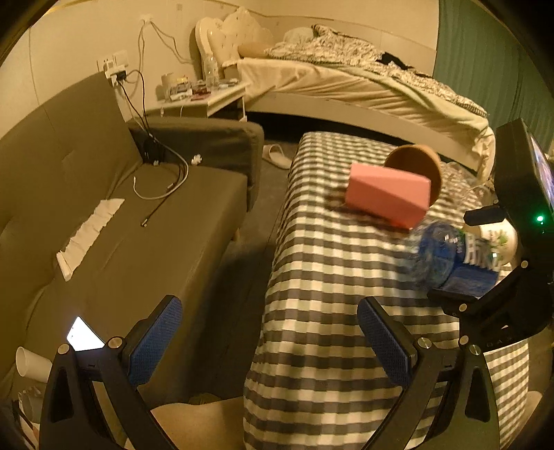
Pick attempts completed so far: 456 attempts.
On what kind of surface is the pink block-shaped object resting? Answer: It is resting on a table covered with a dark and white checkered cloth.
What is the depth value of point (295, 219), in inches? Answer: 9.3 inches.
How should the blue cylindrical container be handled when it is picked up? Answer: It should be gripped gently around its sides so that it is neither crushed nor allowed to slip.
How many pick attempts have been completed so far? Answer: A total of 456 attempts have been completed so far.
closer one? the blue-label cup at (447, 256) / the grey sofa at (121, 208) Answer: The blue-label cup, it seems.
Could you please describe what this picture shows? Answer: The picture shows a room with a sofa on the left, a bed in the background, and a checkered table holding a pink block-shaped object and several rounded containers, with gripper parts visible in the foreground.
